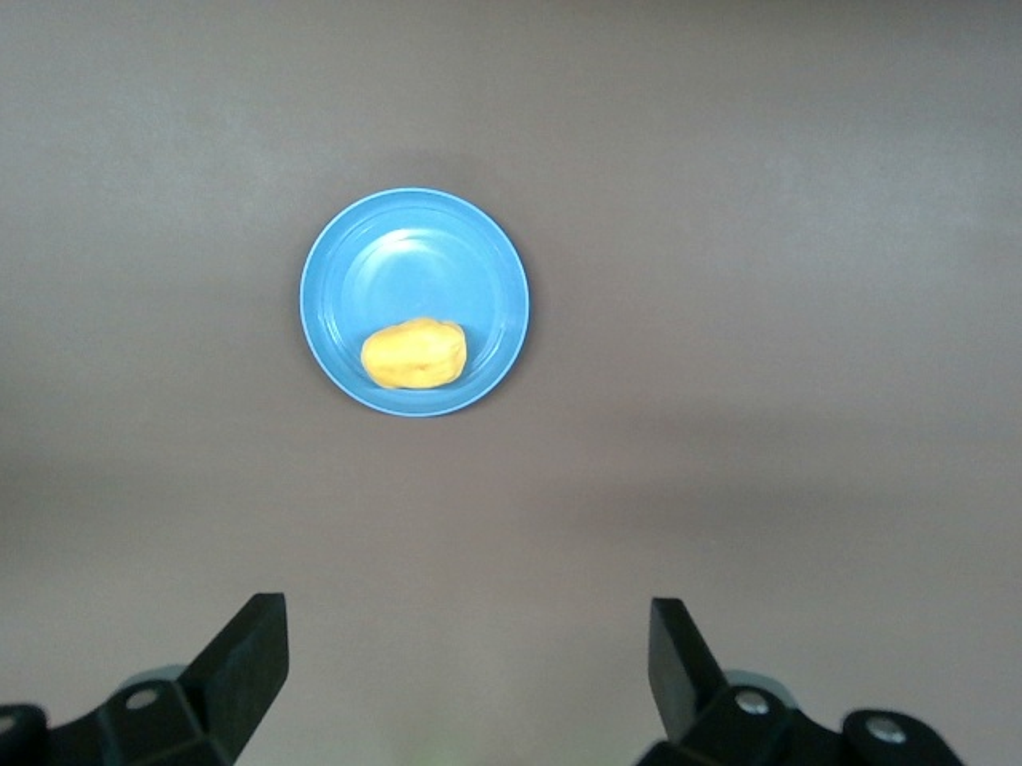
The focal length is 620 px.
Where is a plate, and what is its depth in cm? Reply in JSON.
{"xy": [409, 254], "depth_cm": 54.7}
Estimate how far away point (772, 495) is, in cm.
60.5
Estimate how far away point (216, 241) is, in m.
0.544
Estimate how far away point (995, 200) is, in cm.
56.4
